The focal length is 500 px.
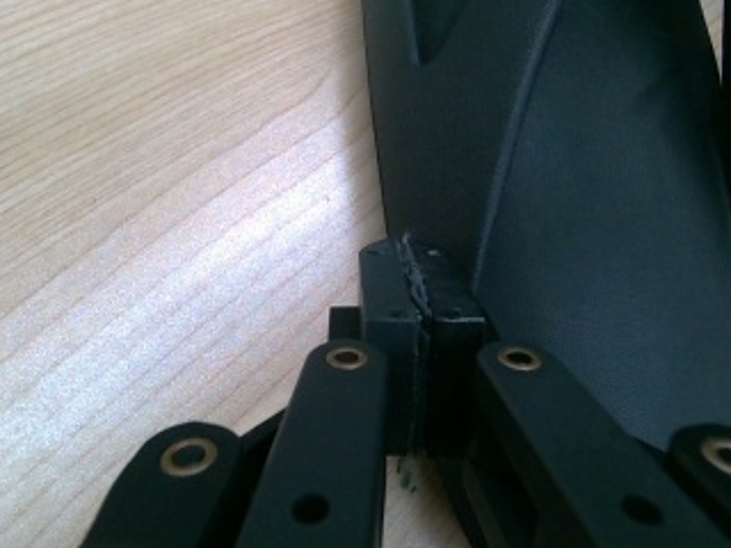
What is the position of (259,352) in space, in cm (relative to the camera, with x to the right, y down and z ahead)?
(-2.5, 1.9, 11.7)

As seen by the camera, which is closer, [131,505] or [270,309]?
[131,505]

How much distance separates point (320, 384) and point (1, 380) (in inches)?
3.11

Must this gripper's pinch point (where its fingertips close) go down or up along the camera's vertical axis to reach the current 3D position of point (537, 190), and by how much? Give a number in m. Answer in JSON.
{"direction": "up", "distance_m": 0.027}

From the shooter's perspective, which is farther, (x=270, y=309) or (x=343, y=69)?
(x=343, y=69)

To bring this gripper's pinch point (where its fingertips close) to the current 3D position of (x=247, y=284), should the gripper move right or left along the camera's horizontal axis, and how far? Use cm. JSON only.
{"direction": "left", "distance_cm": 3.6}

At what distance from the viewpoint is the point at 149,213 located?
12.1 centimetres

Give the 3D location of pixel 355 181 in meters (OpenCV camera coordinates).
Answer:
(-0.003, -0.026, 0.138)

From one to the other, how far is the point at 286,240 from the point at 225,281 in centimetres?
1.9

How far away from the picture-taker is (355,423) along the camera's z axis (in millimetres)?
61

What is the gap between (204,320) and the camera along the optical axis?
0.382 ft

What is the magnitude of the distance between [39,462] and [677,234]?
0.535 ft

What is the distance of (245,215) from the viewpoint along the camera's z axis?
4.99 inches

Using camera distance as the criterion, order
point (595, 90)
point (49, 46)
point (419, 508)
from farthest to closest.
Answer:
point (595, 90), point (49, 46), point (419, 508)

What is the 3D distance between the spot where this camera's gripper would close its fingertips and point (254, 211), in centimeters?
4.3

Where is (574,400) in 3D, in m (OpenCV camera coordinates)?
(0.027, 0.016, 0.065)

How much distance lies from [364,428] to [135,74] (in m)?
0.119

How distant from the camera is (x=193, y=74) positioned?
5.34 inches

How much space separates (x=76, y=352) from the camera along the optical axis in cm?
10.7

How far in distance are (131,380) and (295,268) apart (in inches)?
1.81

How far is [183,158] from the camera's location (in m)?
0.127

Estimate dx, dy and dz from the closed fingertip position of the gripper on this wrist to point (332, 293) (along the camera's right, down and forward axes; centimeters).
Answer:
(-1.5, 0.3, 1.4)

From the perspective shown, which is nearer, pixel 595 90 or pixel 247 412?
pixel 247 412

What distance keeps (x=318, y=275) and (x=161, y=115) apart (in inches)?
2.36

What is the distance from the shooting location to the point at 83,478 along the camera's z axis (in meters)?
0.101

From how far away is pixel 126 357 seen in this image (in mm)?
110

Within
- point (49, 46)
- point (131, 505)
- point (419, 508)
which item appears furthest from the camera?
point (49, 46)
